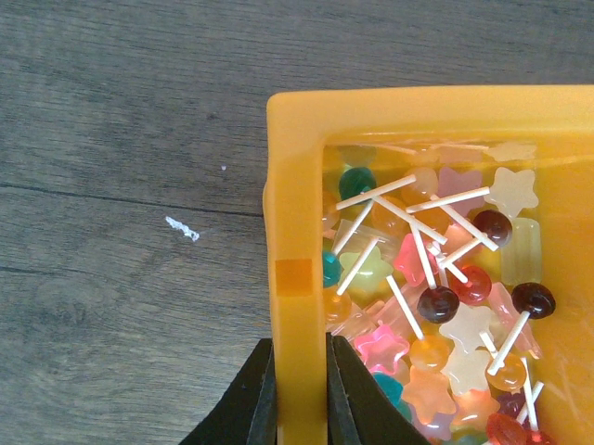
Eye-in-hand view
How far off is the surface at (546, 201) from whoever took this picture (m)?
Maybe 0.135 m.
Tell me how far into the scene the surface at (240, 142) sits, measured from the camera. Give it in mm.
About 143 mm.
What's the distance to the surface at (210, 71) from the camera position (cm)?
14.1 cm.
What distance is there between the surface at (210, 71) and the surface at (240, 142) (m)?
Looks like 0.030 m.
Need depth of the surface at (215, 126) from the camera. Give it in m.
0.142 m or so.
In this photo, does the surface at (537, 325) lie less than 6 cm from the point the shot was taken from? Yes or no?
no
